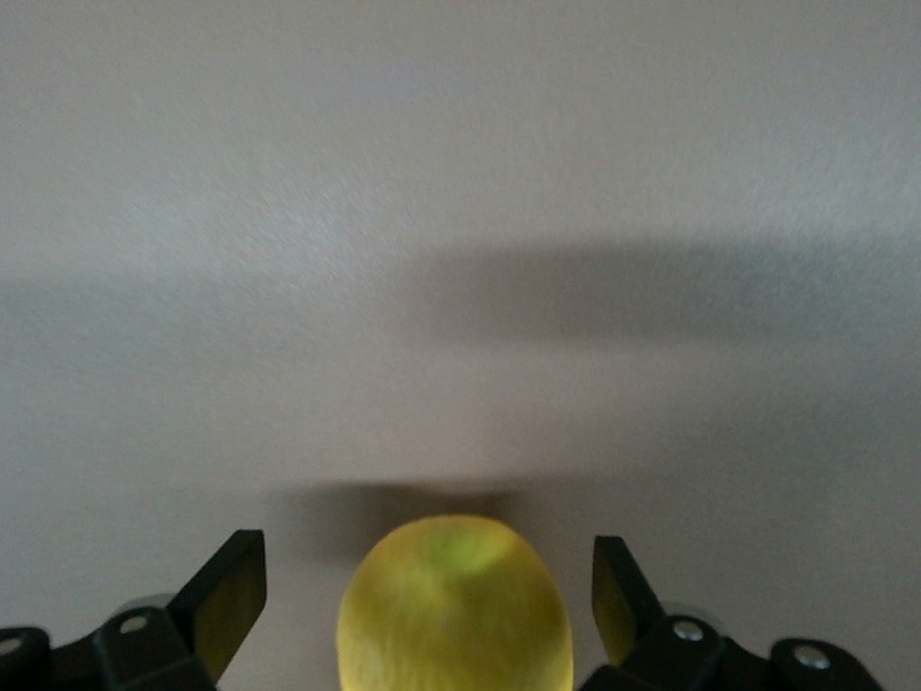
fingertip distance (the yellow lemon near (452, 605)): 29 mm.
